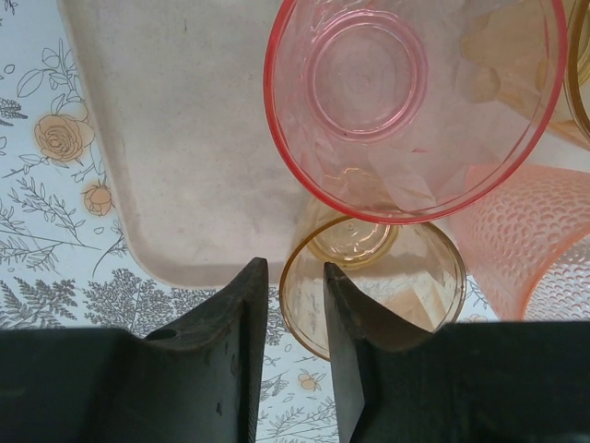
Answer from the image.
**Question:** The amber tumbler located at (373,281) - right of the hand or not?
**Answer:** Yes.

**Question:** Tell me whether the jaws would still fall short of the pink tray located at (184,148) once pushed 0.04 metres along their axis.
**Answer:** Yes.

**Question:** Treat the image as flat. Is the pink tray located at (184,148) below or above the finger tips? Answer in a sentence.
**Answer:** The pink tray located at (184,148) appears above the finger tips in the image.

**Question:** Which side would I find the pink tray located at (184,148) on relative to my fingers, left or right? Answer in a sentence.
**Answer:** Measured against the claw, the pink tray located at (184,148) lies left.

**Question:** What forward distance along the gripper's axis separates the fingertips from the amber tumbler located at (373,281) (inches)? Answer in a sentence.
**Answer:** Counting only the direction the gripper points, the amber tumbler located at (373,281) is ahead of the jaw tips by 1.5 inches.

